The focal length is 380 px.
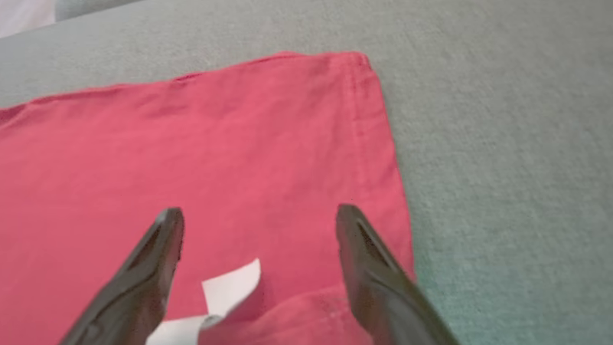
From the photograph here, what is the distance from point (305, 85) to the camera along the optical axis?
0.20 metres

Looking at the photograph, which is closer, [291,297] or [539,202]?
[291,297]

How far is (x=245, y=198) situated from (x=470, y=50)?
5.70 inches

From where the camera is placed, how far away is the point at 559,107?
18.2 cm

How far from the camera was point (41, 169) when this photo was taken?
18.4cm

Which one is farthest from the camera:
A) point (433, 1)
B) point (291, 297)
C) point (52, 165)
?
point (433, 1)

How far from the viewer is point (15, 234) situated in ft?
0.52

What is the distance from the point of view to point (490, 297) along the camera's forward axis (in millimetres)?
134

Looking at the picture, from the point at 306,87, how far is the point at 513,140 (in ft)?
0.31

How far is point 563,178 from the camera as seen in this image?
0.525 feet

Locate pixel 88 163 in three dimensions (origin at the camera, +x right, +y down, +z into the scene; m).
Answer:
(-0.113, -0.005, 0.183)

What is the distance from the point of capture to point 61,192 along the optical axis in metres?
0.17

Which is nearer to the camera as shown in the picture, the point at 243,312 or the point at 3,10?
the point at 243,312

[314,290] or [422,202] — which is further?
[422,202]

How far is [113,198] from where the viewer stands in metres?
0.17

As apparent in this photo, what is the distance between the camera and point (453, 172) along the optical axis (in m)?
0.17

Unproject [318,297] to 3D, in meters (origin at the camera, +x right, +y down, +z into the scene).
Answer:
(0.004, 0.041, 0.125)

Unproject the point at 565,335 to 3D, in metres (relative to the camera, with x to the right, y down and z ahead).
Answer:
(0.081, 0.051, 0.126)

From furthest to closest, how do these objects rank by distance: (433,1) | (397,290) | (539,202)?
(433,1) > (539,202) > (397,290)

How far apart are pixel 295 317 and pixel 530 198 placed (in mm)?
102

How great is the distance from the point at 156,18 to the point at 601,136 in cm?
28.6

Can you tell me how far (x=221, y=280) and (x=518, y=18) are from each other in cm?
21.6

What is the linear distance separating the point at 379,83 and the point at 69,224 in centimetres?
16.4
